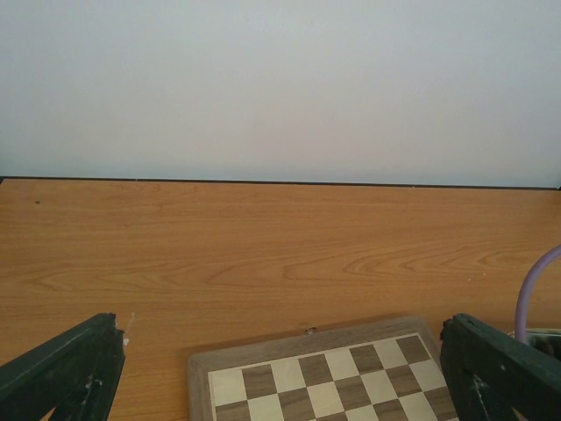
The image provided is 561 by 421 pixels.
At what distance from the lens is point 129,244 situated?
0.475 meters

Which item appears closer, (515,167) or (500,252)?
(500,252)

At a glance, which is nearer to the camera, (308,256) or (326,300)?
(326,300)

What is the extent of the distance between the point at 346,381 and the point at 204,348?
0.519 feet

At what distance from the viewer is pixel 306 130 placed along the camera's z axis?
0.587 metres

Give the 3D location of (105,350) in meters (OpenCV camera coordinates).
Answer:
(-0.044, 0.035, 0.086)

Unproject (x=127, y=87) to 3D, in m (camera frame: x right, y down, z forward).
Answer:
(-0.215, -0.178, 0.488)

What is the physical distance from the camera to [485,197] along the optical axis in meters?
0.702

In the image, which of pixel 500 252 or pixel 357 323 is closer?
pixel 357 323

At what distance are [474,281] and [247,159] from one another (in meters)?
0.418

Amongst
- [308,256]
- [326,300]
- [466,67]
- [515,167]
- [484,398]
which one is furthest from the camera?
[515,167]

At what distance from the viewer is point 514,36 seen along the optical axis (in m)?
0.530

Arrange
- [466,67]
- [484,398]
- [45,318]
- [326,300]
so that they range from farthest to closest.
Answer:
[466,67] > [326,300] > [45,318] > [484,398]

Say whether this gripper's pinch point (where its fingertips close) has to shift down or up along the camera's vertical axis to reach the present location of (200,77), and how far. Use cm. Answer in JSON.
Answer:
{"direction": "up", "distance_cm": 22.9}

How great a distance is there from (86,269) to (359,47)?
1.602 ft

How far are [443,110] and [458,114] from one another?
0.034 metres

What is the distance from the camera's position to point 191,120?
1.774 feet

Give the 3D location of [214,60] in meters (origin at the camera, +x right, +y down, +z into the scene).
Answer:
(-0.090, -0.214, 0.482)

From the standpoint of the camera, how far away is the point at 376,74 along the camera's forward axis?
53.8 centimetres

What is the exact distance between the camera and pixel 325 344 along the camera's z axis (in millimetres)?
384

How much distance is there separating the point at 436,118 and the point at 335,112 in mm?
196

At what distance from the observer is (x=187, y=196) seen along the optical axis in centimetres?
56.6

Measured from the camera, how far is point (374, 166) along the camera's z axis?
0.669m

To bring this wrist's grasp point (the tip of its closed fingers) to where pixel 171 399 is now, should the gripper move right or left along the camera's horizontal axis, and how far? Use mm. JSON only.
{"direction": "left", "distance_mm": 108}

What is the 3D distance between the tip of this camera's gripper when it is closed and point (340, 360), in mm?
312

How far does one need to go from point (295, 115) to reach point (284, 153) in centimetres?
7.5

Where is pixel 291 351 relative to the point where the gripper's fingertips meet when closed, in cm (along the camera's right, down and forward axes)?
(1.4, 11.7, 27.6)
